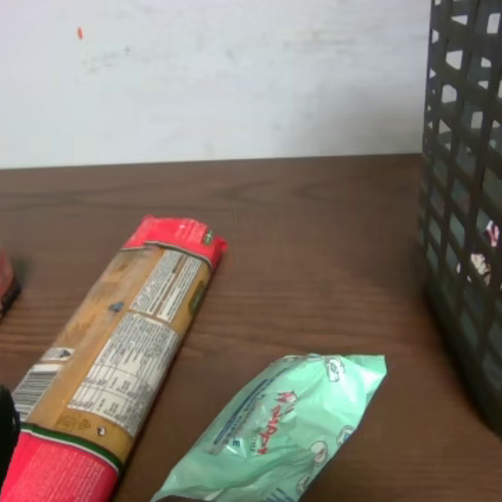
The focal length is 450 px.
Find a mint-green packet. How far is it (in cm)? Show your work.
Position in the image: (278, 432)
Edges: (233, 399), (318, 471)
Apparent size = √((318 - 233)² + (471 - 399)²) = 111 px
True size ≈ 5.5 cm
Depth = focal length × true size / apparent size = 450 × 5.5 / 111 = 22.3 cm
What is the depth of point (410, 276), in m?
0.389
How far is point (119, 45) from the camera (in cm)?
53.8
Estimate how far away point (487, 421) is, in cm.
8.9
